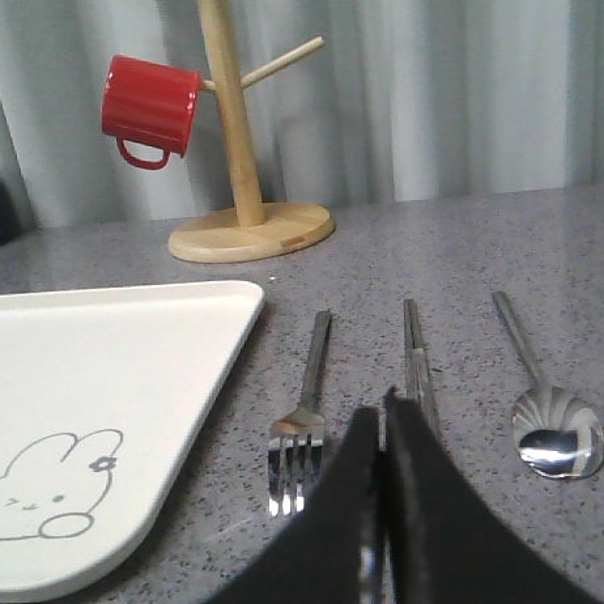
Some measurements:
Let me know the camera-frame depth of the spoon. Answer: Somewhere near 26.9 centimeters.
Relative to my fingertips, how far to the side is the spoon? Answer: For the spoon: 7.2 centimeters right.
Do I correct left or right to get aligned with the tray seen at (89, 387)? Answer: left
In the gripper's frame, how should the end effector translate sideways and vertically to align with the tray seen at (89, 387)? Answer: Shift 16.0 centimeters left and 11.1 centimeters down.
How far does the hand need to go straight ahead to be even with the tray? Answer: 21.1 centimeters in the pointing direction.
